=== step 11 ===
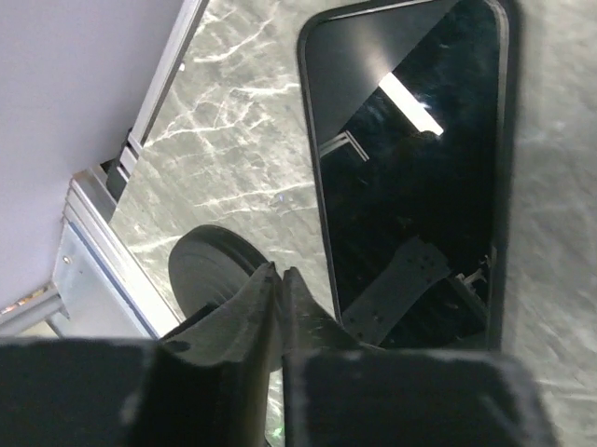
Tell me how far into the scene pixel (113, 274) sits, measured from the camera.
About 0.389m from the camera.
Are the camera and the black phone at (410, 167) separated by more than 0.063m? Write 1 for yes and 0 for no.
1
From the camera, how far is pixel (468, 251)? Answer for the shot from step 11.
I'd estimate 0.152m.
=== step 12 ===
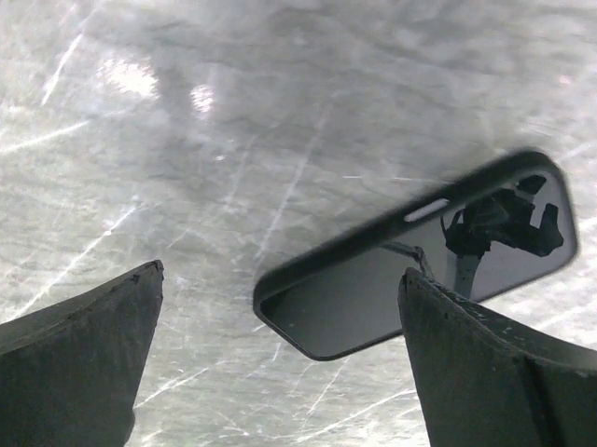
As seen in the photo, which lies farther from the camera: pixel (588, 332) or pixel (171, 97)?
Pixel (588, 332), I'd say.
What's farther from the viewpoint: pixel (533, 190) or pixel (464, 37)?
That would be pixel (533, 190).
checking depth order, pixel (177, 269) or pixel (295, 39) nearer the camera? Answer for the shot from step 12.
It's pixel (295, 39).
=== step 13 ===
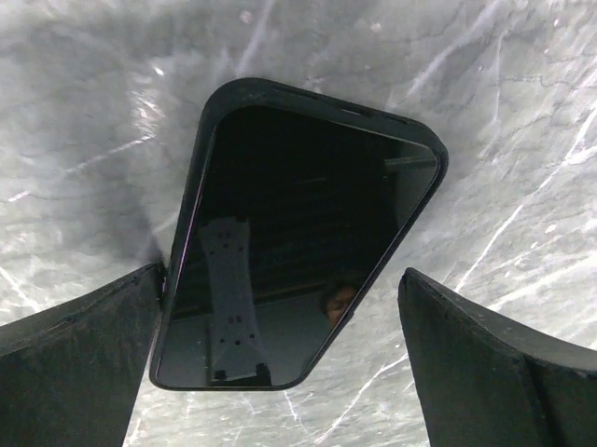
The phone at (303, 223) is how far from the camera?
0.133m from the camera.
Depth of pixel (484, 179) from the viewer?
Looks like 0.144m.
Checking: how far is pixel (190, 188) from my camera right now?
Around 0.119m.
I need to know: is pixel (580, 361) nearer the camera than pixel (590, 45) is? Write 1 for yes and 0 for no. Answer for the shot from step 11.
0
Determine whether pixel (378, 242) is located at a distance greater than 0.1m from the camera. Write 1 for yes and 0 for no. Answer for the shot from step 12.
1
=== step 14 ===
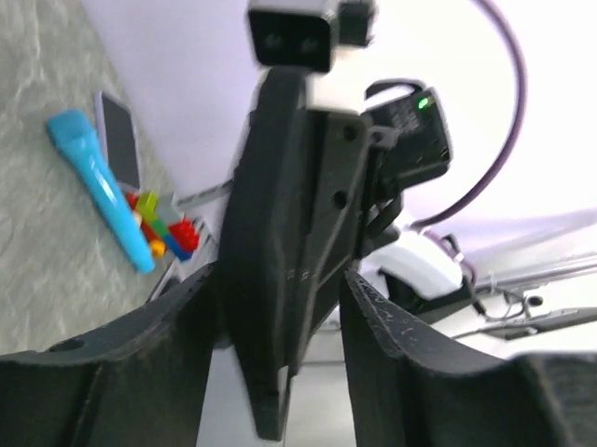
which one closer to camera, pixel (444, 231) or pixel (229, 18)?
Pixel (229, 18), it seems.
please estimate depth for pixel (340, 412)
1.275m or so.
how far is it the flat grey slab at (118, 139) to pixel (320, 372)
Best guess: 0.876m.
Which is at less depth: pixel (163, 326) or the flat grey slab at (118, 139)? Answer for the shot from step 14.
Pixel (163, 326) is closer to the camera.
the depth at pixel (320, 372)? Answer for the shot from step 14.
1.184m, roughly.
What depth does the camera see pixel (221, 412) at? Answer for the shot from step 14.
Depth: 0.706m.
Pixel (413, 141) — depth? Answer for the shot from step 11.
Somewhere near 0.145m.
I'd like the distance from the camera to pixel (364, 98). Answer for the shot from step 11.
Estimated at 0.147m.
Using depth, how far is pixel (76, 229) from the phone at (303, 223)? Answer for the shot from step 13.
Approximately 0.075m.
